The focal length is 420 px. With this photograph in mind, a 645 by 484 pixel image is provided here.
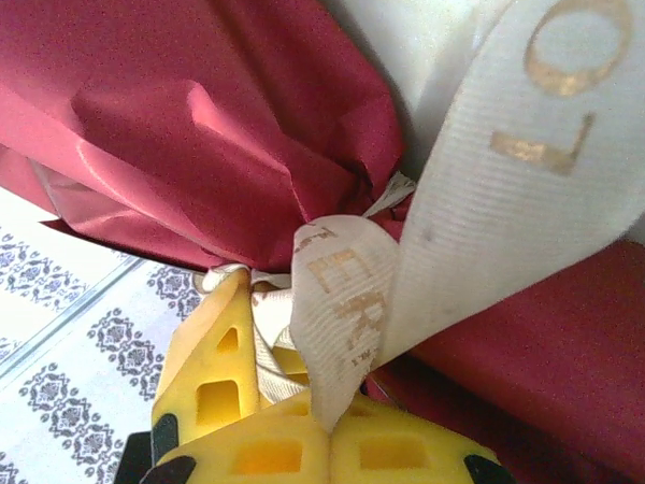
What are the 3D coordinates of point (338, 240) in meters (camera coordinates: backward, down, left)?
(-0.082, 0.000, -0.003)

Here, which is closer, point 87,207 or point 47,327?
point 87,207

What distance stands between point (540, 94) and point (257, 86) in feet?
0.185

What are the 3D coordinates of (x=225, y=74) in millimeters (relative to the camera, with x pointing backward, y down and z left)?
(-87, -34, 20)

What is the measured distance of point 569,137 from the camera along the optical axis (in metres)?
0.061

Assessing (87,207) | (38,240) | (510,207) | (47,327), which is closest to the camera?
(510,207)

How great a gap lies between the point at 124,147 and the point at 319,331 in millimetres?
53

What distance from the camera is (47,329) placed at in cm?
73.3

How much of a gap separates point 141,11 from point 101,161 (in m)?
0.029

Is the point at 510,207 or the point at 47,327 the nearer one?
the point at 510,207

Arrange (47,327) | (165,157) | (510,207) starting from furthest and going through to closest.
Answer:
(47,327)
(165,157)
(510,207)

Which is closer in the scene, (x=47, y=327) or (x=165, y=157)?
(x=165, y=157)

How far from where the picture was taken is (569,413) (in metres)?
0.073

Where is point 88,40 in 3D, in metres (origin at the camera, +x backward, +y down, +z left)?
(-0.076, -0.036, 0.042)

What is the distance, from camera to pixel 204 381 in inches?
3.82

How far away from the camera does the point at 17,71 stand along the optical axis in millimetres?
73

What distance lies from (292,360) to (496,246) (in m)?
0.057

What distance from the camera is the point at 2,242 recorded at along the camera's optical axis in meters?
0.540

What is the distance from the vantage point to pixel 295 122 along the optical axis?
103 millimetres

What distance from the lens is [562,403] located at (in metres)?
0.073

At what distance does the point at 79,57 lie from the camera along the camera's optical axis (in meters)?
0.076

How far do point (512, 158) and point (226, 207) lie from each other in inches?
2.42

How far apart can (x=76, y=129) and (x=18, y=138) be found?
0.047 feet
